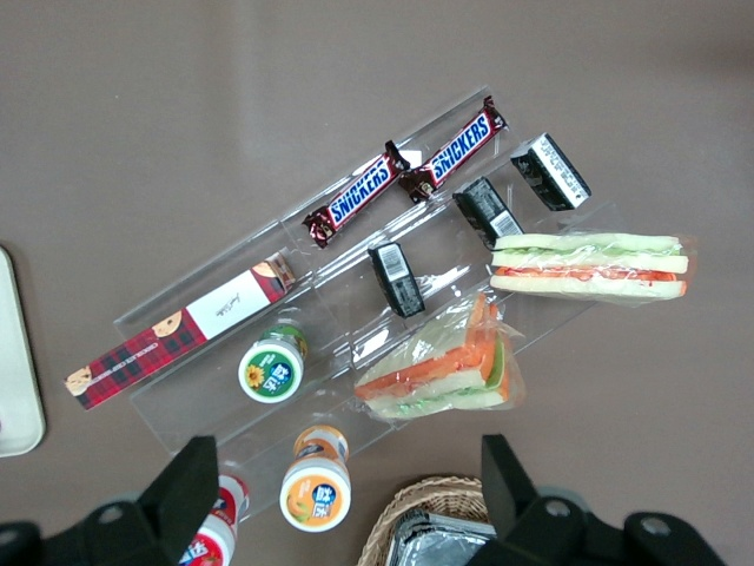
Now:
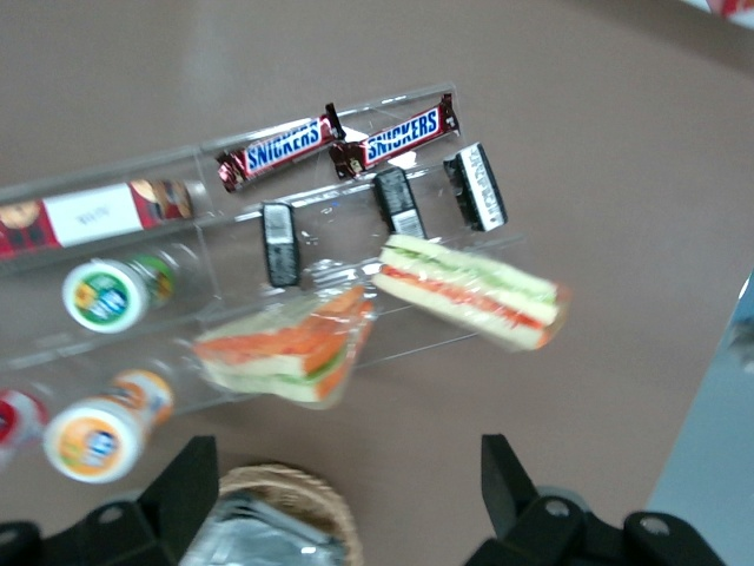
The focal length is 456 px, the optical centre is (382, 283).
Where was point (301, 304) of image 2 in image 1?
[443, 325]
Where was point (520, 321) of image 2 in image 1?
[654, 278]
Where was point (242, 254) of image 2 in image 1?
[345, 298]
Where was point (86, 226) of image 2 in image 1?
[224, 317]
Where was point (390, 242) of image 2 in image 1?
[498, 246]
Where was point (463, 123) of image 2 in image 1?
[507, 118]
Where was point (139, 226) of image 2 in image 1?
[267, 302]
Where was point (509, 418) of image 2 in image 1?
[629, 370]
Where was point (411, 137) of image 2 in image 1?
[469, 146]
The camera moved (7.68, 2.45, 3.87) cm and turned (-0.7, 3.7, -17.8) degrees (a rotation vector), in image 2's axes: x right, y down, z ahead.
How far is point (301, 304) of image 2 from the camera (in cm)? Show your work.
Match in image 1: (443, 325)
Lens distortion: small
With the camera's turn undone = (443, 325) rotated by (0.7, -3.7, 17.8) degrees = (399, 331)
Parallax in x = 399 - 301 = 98 px
Pixels from centre = 399 - 382 = 17 px
Depth = (focal length * move right - pixels from centre * move ahead) / parallax = (456 * 7.68 - 17 * 3.87) / 98 = (3502.08 - 65.79) / 98 = 3436.29 / 98 = 35.1 cm
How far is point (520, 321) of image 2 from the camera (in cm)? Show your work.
Match in image 1: (654, 278)
Lens distortion: small
With the camera's turn undone = (654, 278) rotated by (0.7, -3.7, 17.8) degrees = (606, 349)
Parallax in x = 606 - 520 = 86 px
Pixels from centre = 606 - 382 = 224 px
Depth = (focal length * move right - pixels from centre * move ahead) / parallax = (456 * 7.68 - 224 * 3.87) / 86 = (3502.08 - 866.88) / 86 = 2635.2 / 86 = 30.6 cm
